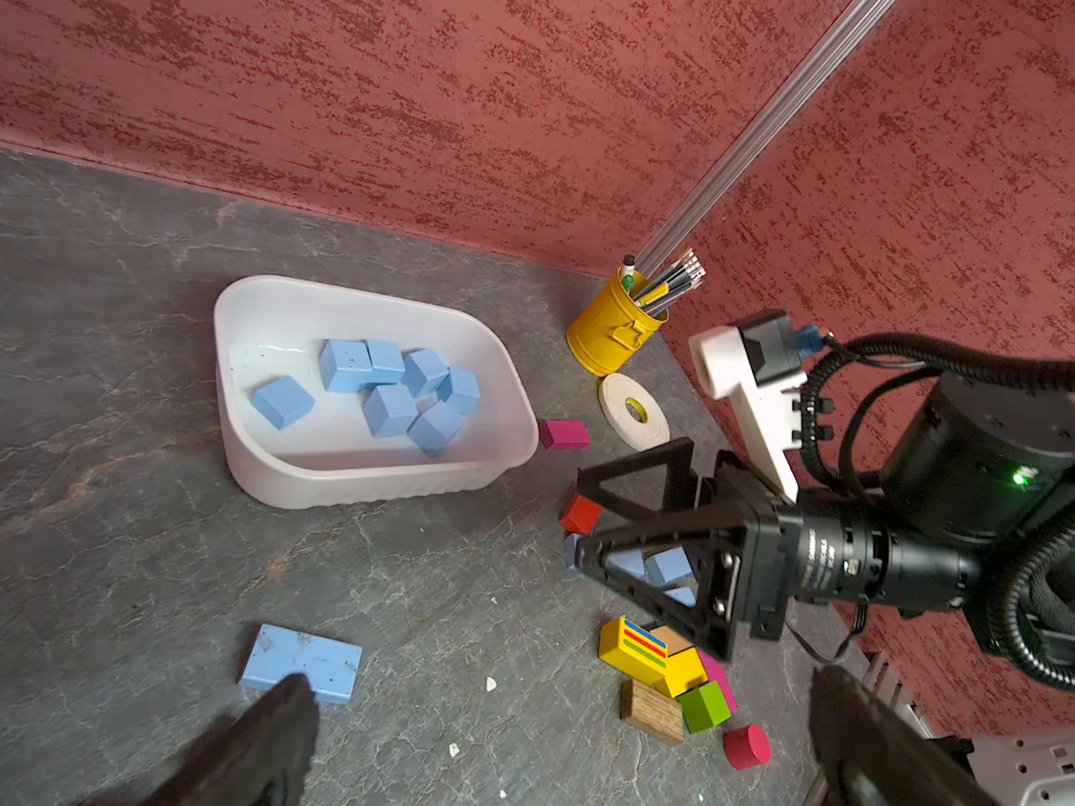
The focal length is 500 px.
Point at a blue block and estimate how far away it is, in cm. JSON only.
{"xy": [284, 650], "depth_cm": 29.2}
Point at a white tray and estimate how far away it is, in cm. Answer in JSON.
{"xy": [298, 480], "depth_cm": 30.3}
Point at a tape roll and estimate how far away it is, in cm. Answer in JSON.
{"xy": [631, 408], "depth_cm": 71.6}
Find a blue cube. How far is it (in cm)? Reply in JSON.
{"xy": [388, 408], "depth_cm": 41.0}
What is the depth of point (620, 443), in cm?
65.5
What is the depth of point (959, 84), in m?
0.668
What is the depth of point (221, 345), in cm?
31.5
